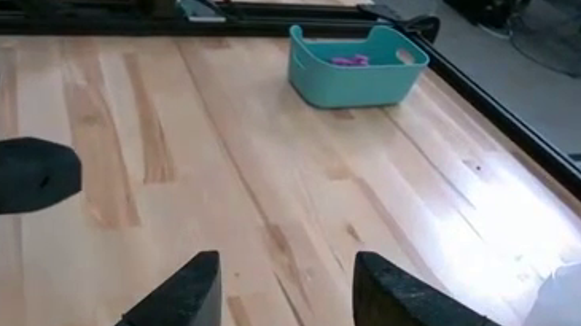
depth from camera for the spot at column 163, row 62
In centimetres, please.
approx. 60.8 centimetres
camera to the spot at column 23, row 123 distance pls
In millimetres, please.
approx. 464 millimetres
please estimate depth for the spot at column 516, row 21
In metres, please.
approx. 3.873 metres
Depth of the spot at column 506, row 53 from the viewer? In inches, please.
approx. 135.8 inches
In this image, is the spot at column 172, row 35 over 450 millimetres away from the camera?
yes
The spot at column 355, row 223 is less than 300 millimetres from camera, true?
no
